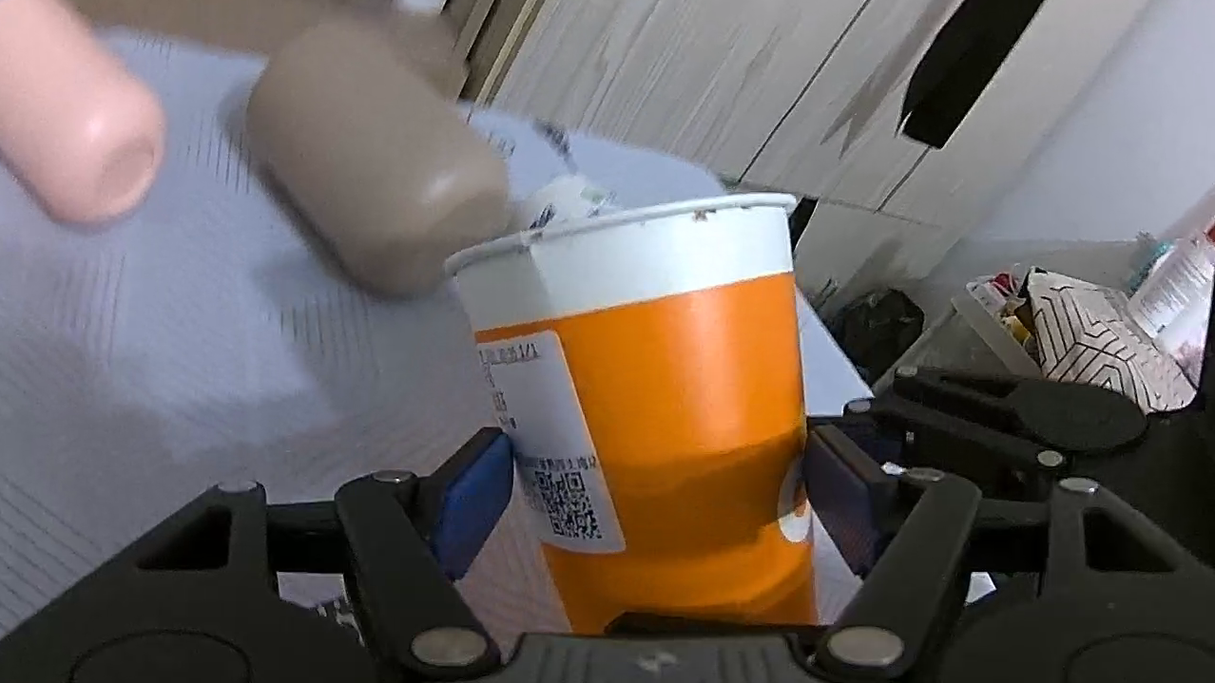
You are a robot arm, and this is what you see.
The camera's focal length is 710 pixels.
- Which is the more distant of the pink cup located at (x=70, y=120) and the orange cup located at (x=641, y=360)?
- The pink cup.
- the orange cup located at (x=641, y=360), width
Report lengths in millimetres.
- 59 mm.
